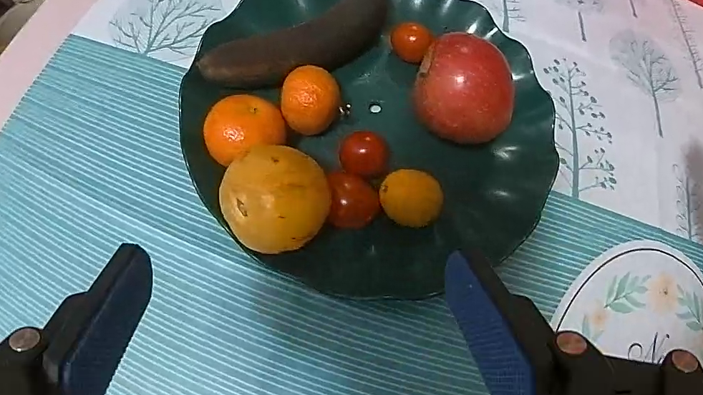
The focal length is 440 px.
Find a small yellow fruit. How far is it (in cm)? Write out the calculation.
Position in the image: (409, 194)
Opposite edges: (411, 169), (411, 227)
Apparent size = 227 − 169 = 58 px
Actual size ≈ 3.1 cm
Distance from the camera = focal length × actual size / apparent size = 440 × 3.1 / 58 = 23.5 cm
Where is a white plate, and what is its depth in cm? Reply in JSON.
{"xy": [643, 300], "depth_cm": 21.4}
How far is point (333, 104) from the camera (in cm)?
24.8
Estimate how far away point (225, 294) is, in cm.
22.9
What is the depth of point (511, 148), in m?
0.259
